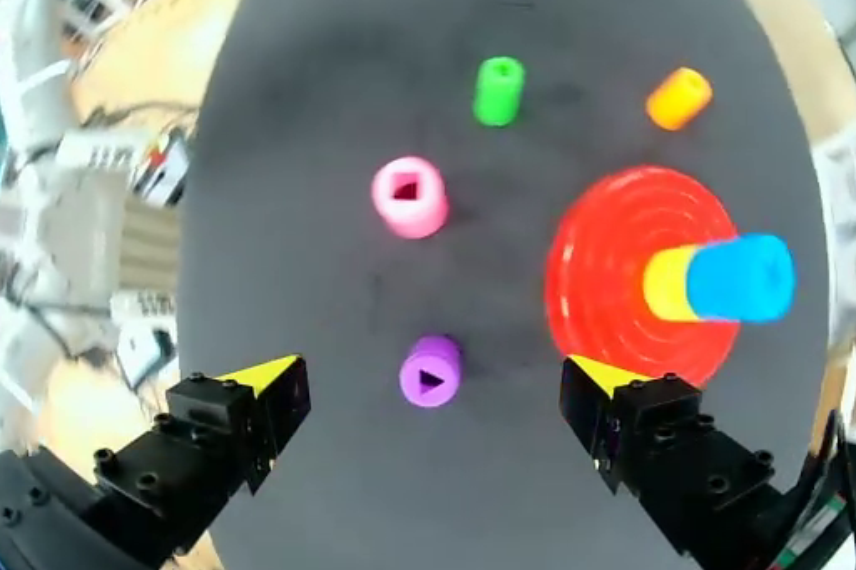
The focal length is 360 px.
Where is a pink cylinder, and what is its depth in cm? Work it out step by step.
Pixel: (408, 186)
Endpoints: (380, 213), (441, 182)
Span in pixels = sqrt((441 - 380)^2 + (213 - 182)^2) = 68 px
Real span: about 3.8 cm
Depth = focal length * real span / span in pixels = 360 * 3.8 / 68 = 20.1 cm
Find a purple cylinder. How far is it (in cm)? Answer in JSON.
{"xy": [427, 373], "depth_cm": 18.0}
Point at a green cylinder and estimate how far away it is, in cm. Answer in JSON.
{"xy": [502, 74], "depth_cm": 20.7}
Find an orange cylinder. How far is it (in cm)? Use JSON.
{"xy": [684, 94], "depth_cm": 20.5}
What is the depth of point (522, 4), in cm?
26.9
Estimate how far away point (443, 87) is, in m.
0.257
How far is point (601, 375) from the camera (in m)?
0.098
